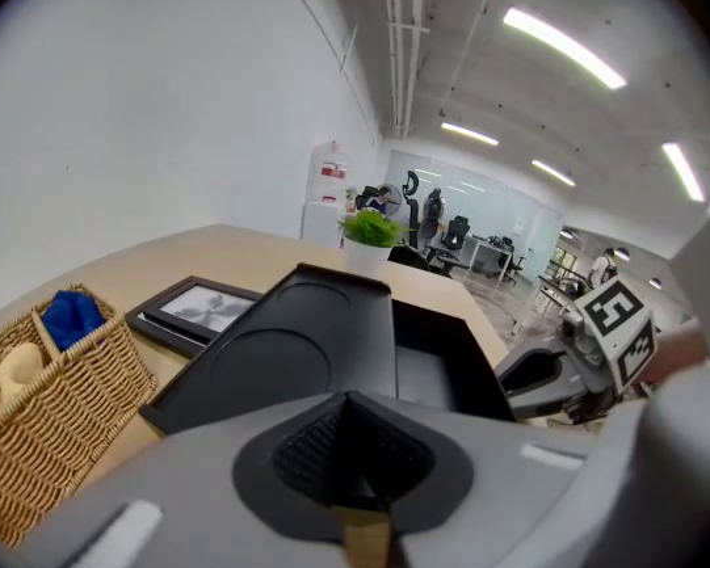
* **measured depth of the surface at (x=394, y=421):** 2.6 in
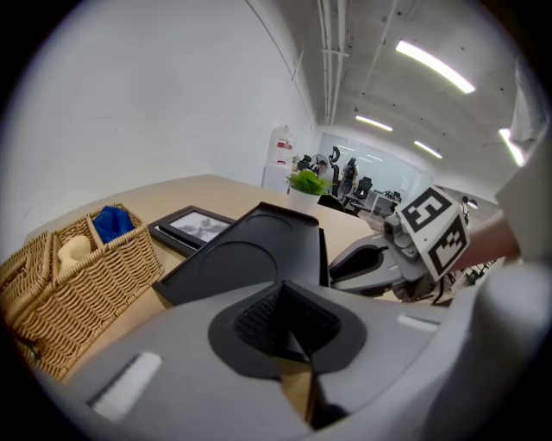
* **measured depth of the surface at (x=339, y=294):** 2.9 in
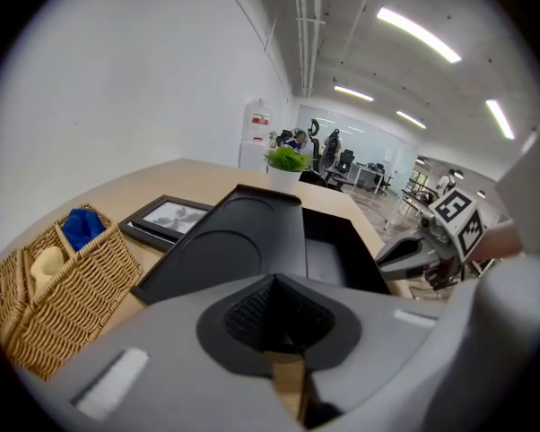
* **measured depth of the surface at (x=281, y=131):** 127.0 in
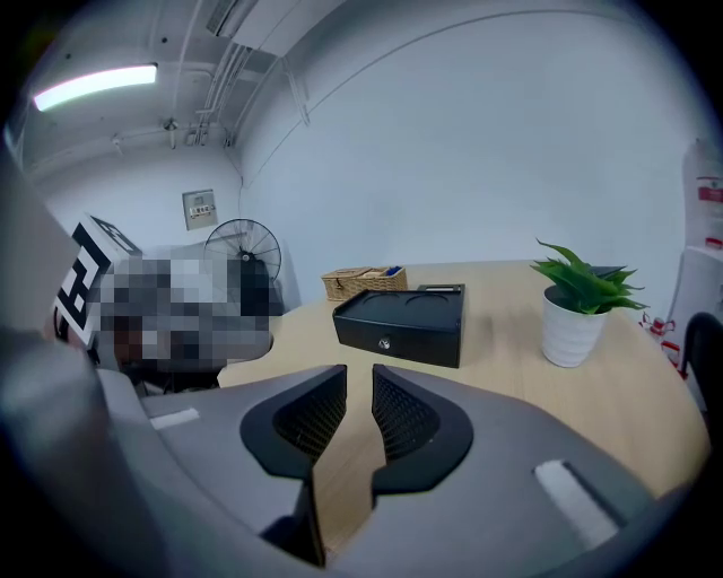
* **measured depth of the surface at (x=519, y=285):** 16.2 in
